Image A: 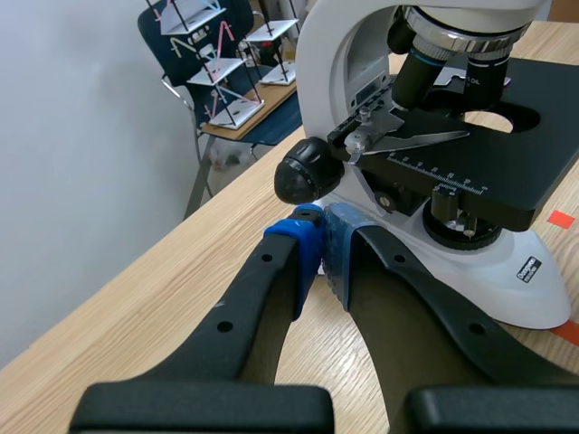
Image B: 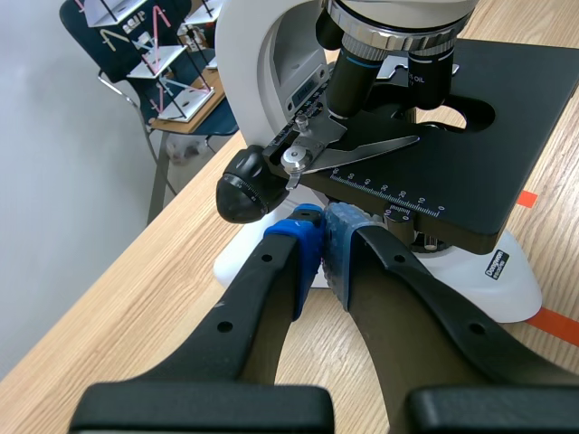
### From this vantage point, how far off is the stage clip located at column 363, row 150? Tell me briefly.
Estimated at 8 inches.

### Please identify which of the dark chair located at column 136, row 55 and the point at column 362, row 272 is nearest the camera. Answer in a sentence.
The point at column 362, row 272 is closer.

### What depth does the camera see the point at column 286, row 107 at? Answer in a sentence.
The point at column 286, row 107 sits about 10 inches away.

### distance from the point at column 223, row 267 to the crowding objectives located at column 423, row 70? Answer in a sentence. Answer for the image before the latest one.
It's about 13 inches.

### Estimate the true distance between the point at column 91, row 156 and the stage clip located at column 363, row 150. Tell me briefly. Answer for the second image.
Roughly 51 inches in a straight line.

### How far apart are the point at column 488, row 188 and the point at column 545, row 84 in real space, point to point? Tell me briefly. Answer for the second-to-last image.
Best guess: 4 inches.

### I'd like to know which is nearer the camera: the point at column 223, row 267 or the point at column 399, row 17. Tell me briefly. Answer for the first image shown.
Going with the point at column 399, row 17.

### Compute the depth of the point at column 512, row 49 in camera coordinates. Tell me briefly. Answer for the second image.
About 8 inches from the camera.

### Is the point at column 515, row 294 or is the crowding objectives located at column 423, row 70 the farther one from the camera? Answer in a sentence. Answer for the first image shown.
The point at column 515, row 294 is farther.

